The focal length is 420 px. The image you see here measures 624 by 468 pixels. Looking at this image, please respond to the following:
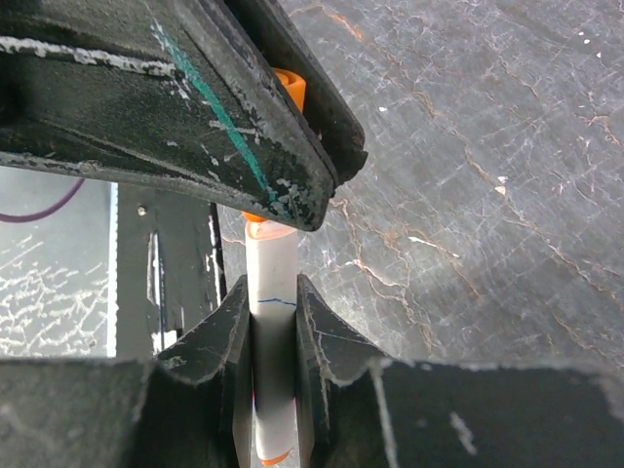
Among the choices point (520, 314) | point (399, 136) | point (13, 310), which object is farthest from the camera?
point (13, 310)

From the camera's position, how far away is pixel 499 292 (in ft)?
0.815

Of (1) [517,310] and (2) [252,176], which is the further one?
(1) [517,310]

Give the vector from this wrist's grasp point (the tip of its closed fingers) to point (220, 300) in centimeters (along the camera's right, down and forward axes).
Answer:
(-6.0, 3.6, 18.3)

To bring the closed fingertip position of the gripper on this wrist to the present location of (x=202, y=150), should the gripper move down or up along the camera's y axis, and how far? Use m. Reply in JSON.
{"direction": "up", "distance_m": 0.033}

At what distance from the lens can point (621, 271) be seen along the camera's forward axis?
0.748 ft

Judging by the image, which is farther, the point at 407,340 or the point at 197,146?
the point at 407,340

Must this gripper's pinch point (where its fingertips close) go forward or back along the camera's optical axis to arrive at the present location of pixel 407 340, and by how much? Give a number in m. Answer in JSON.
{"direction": "forward", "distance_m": 0.112}

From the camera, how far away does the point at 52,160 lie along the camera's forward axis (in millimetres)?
81

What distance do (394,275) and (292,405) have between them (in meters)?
0.175

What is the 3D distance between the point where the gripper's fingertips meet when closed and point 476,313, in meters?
0.150

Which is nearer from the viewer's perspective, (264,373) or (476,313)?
(264,373)

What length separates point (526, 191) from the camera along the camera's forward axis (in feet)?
0.859

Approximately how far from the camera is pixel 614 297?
8.87 inches

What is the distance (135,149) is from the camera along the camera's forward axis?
0.275 feet

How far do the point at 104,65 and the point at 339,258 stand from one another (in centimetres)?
24.0

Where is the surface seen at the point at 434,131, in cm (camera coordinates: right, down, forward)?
(8.5, -7.2, 30.3)

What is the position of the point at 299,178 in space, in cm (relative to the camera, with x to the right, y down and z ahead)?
(-0.2, -1.0, 7.4)

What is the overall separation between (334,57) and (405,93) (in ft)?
0.271

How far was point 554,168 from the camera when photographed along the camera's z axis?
0.853ft

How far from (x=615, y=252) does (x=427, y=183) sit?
10.9 cm

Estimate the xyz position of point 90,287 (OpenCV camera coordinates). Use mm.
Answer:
(-222, 53, 403)

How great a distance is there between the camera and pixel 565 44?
0.284 meters

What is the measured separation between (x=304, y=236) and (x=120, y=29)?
25.4 cm

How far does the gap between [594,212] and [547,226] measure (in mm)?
24

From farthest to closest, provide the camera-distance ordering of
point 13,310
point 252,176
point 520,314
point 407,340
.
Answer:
point 13,310
point 407,340
point 520,314
point 252,176

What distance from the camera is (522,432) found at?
3.2 cm
